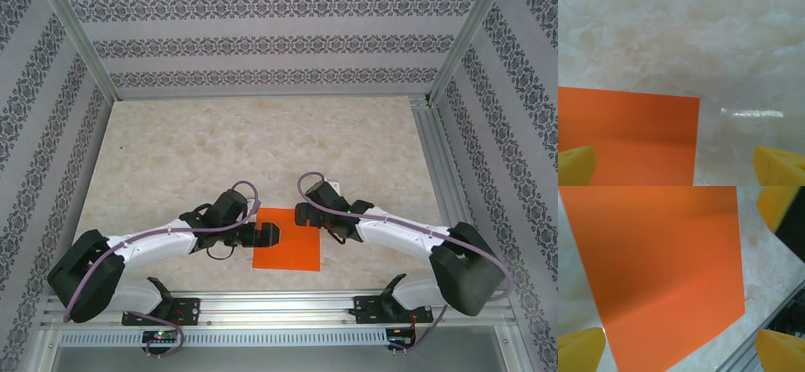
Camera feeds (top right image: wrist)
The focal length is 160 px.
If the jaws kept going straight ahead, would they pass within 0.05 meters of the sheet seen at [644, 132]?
Yes
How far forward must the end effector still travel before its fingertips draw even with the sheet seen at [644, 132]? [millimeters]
Roughly 46 millimeters ahead of the tips.
